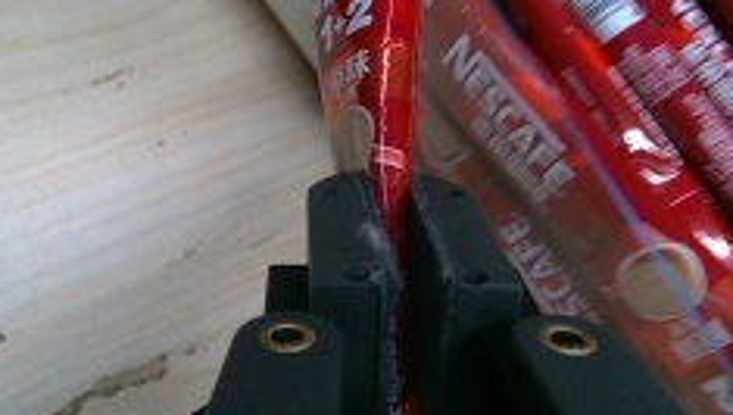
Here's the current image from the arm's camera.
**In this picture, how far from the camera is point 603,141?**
Roughly 138 mm.

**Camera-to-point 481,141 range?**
Roughly 151 mm.

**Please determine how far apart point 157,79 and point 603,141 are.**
Roughly 125 mm.

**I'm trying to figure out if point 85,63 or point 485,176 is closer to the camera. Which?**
Point 485,176.

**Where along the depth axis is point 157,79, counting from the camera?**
Roughly 194 mm.

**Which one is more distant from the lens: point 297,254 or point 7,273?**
Point 297,254.

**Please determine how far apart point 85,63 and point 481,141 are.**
Roughly 116 mm.

